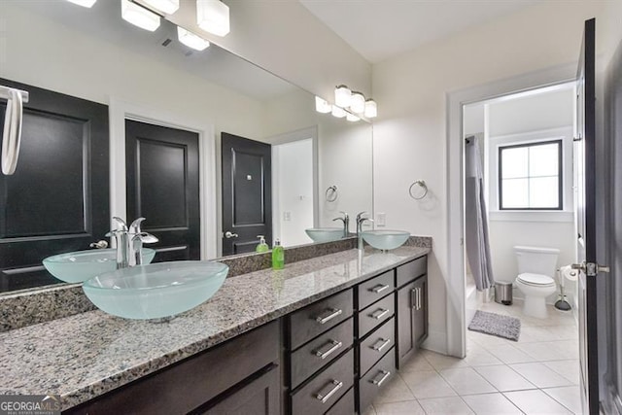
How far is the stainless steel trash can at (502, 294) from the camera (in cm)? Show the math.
Edges: (504, 282), (504, 305)
Real size: about 27.2 cm
Size in pixels = 305 - 282 = 23 px
Focal length: about 290 px
Distance = focal length * real size / size in pixels = 290 * 27.2 / 23 = 343.0 cm
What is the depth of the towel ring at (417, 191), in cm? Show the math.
Edges: (418, 179), (418, 200)
Real size: about 17.2 cm
Size in pixels = 200 - 179 = 21 px
Distance = focal length * real size / size in pixels = 290 * 17.2 / 21 = 237.5 cm
